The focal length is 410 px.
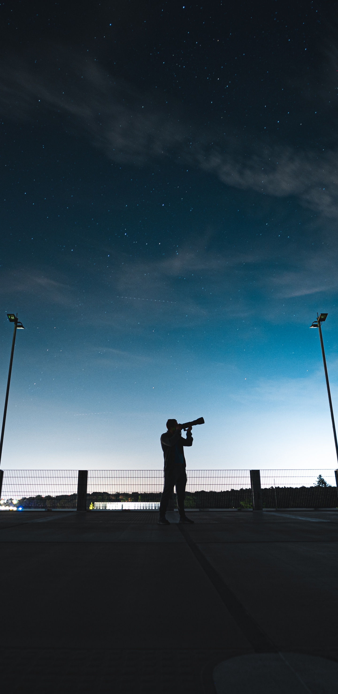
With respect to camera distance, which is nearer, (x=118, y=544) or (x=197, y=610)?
(x=197, y=610)

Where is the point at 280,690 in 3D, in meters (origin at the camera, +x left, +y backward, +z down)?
(-0.33, -1.24, 1.03)

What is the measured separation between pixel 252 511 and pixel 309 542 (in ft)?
38.2

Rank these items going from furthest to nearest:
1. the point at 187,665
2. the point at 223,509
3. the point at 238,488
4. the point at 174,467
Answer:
the point at 238,488
the point at 223,509
the point at 174,467
the point at 187,665

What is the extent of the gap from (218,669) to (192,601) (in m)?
0.86

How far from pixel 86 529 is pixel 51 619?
16.4 feet

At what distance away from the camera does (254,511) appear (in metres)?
15.2

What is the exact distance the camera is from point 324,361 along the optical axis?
842 inches

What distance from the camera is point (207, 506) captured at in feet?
60.9

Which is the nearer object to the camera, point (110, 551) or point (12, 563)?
point (12, 563)

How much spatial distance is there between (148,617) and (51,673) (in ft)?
2.20

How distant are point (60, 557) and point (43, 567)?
1.61ft

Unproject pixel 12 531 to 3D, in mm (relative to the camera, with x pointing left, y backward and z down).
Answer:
(2327, -6113, 2744)

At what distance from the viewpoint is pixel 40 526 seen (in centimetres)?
707

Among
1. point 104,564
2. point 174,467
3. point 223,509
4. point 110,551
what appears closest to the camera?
point 104,564

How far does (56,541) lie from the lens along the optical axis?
4.88 meters

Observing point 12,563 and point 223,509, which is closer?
point 12,563

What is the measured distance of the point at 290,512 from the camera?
13.1 meters

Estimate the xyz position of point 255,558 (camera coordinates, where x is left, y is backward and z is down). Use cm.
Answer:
(-74, -355, 182)

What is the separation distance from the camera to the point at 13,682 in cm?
133

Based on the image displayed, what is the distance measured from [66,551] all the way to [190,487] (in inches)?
655

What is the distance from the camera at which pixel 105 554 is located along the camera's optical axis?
385 centimetres

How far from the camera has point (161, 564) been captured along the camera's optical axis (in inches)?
130
